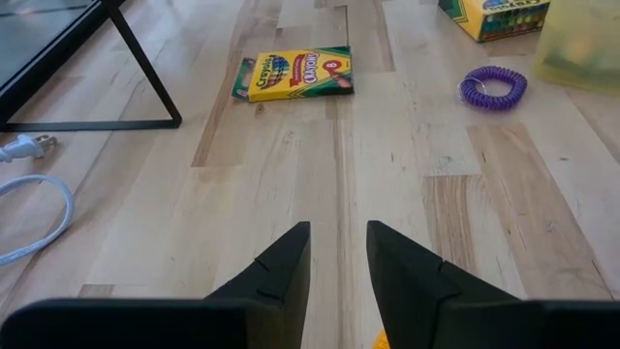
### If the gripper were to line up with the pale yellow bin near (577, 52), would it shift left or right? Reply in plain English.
Right for the pale yellow bin.

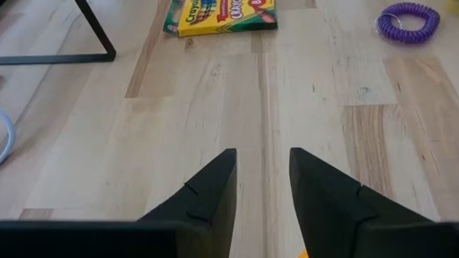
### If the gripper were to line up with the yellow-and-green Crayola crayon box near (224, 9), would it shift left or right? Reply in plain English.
Left for the yellow-and-green Crayola crayon box near (224, 9).

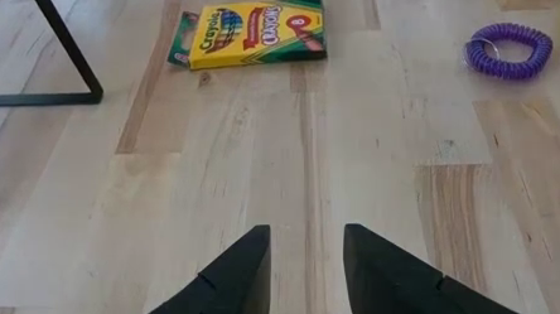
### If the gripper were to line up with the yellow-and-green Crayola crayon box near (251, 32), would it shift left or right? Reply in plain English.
Left for the yellow-and-green Crayola crayon box near (251, 32).

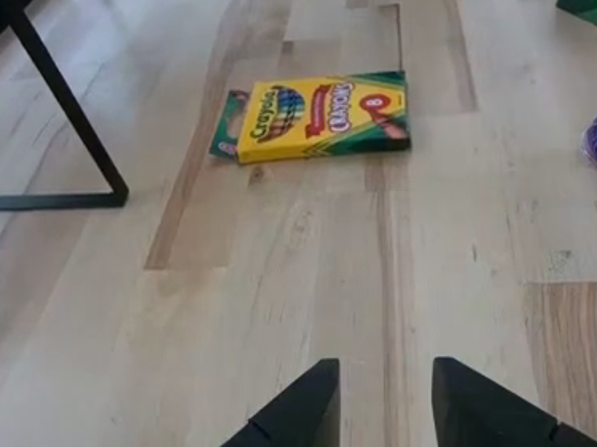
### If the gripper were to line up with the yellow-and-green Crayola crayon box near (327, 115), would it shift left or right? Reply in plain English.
Left for the yellow-and-green Crayola crayon box near (327, 115).

